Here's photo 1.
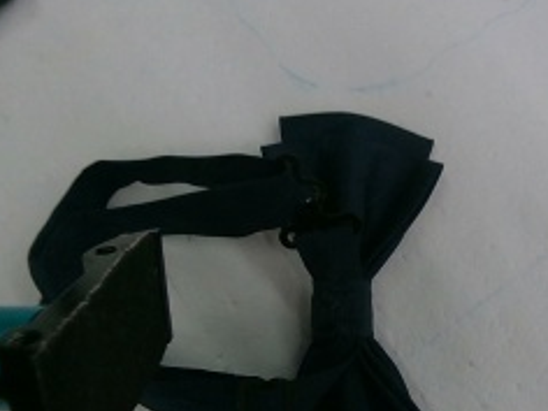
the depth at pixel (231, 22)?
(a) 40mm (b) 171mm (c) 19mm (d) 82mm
b
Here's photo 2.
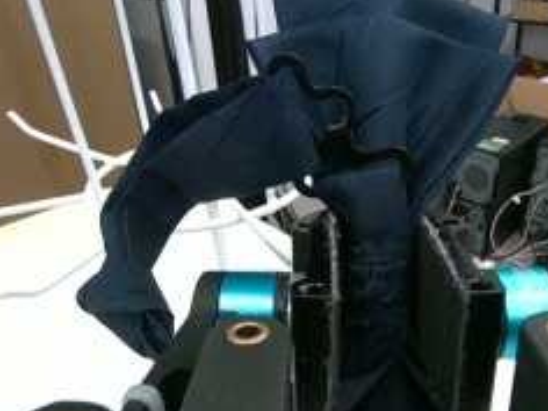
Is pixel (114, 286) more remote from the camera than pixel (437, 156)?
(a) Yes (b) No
a
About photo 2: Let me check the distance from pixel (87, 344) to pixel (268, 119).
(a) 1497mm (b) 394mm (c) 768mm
b
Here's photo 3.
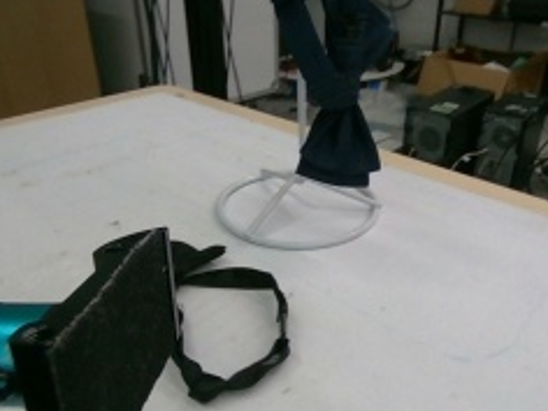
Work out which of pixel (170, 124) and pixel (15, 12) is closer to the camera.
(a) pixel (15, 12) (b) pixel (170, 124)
b
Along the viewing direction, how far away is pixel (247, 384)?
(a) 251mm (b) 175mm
a
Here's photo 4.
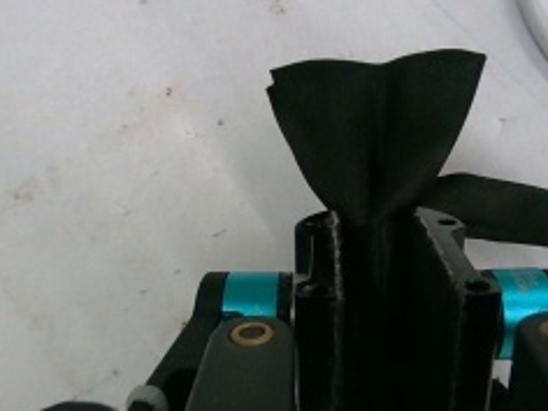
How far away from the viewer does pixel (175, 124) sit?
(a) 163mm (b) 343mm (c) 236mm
a
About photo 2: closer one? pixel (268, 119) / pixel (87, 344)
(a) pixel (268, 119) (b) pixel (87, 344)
a
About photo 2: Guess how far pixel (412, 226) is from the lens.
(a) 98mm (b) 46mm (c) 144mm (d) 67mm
a
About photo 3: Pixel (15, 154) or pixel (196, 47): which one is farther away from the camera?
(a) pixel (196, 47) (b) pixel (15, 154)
a
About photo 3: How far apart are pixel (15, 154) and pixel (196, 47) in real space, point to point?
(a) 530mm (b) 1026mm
b
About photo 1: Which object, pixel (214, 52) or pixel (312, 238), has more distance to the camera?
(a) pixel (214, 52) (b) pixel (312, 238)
a
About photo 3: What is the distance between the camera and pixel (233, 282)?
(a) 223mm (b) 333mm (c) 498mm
b
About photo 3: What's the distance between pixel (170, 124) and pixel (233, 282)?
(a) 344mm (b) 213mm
a
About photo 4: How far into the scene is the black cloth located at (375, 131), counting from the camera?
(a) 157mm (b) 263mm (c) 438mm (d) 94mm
d
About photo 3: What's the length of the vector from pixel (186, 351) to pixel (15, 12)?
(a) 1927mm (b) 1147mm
a
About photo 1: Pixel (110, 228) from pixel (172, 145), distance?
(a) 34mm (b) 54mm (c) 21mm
a
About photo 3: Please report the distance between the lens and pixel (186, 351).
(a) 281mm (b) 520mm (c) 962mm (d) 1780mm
a
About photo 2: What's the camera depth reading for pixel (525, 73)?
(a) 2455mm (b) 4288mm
a
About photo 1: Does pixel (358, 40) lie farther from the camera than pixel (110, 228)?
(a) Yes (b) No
a
